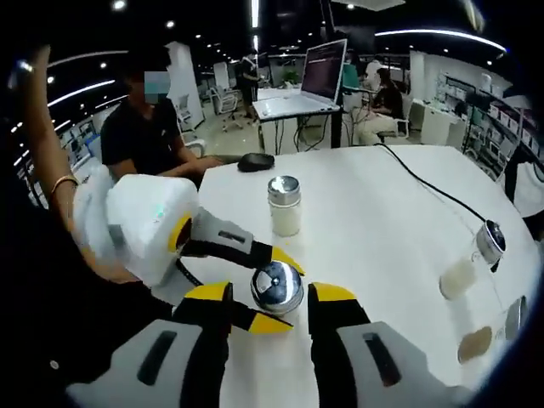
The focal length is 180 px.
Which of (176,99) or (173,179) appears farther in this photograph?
(176,99)

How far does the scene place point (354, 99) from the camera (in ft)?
5.206

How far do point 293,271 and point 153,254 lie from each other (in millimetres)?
111

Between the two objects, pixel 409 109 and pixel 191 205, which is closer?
pixel 191 205

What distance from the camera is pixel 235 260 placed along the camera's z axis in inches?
6.64

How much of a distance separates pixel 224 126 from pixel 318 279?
13.390 ft

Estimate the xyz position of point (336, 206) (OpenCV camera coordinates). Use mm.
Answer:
(129, 5, 329)

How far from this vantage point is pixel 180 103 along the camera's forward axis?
3089 millimetres

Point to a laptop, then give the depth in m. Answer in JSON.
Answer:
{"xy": [314, 81], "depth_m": 0.579}

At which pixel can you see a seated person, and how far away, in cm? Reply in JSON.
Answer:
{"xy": [149, 136], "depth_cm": 59.4}

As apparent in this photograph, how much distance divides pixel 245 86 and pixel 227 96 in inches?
24.91

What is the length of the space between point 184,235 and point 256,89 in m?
3.664

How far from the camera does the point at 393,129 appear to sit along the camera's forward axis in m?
1.509

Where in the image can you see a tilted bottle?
(472,259)

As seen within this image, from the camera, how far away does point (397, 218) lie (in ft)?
0.917

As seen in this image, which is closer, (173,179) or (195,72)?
(173,179)

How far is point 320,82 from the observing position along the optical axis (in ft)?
1.753

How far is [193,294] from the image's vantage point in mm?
86

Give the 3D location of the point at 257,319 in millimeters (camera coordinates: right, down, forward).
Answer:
(-10, 101, 134)

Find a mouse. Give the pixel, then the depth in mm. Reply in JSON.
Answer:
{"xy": [255, 161], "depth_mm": 458}

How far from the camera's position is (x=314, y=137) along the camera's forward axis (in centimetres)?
232.8
